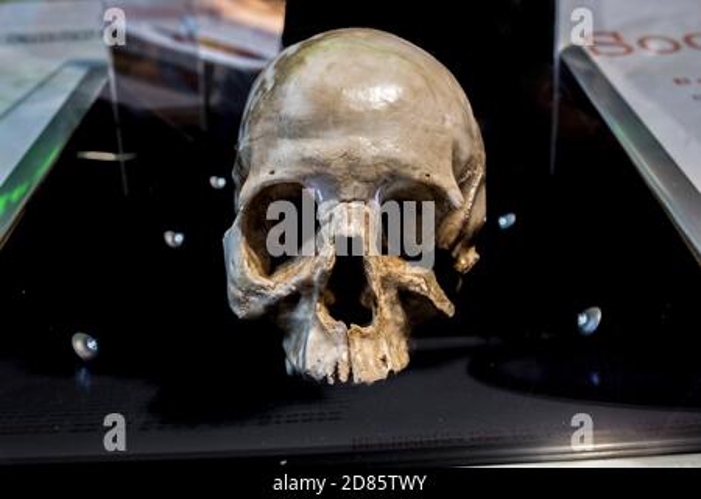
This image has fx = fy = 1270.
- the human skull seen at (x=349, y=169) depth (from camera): 64 centimeters
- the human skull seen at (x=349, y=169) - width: 13 centimeters
